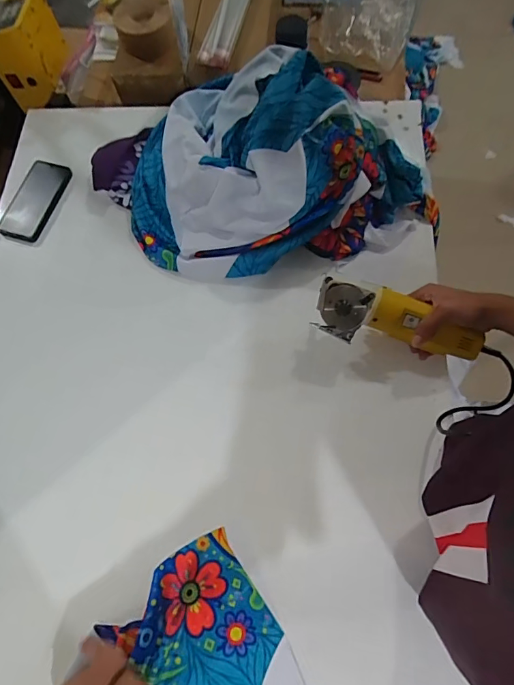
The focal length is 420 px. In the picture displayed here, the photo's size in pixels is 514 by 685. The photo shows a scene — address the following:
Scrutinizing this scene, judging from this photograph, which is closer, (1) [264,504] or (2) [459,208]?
(1) [264,504]

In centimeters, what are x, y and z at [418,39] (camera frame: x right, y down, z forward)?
(66.0, -123.8, 170.6)

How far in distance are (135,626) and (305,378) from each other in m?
0.406

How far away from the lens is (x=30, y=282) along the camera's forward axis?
2.383 ft

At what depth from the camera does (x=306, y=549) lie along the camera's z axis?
577 mm

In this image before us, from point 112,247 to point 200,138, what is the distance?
9.51 inches

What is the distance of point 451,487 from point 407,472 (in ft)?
0.398

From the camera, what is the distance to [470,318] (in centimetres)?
56.1

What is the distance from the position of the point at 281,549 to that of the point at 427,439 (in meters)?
0.262

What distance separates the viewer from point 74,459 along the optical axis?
640mm

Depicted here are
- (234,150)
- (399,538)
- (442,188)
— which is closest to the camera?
(399,538)

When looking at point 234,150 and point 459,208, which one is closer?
point 234,150

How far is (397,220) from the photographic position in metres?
0.699

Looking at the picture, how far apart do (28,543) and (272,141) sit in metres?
0.660

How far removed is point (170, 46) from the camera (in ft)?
2.492

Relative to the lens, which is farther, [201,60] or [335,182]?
[201,60]

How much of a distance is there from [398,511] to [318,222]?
440 mm

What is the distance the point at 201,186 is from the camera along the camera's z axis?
645mm

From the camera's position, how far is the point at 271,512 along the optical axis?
1.979ft

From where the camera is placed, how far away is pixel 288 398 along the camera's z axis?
2.132ft

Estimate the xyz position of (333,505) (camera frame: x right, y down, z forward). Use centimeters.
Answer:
(11.0, 23.6, 60.4)

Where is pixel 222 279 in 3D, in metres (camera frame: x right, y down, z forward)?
(-0.058, -0.106, 0.701)

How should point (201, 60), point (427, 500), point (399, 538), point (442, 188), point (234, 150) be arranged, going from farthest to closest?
point (442, 188)
point (201, 60)
point (234, 150)
point (399, 538)
point (427, 500)
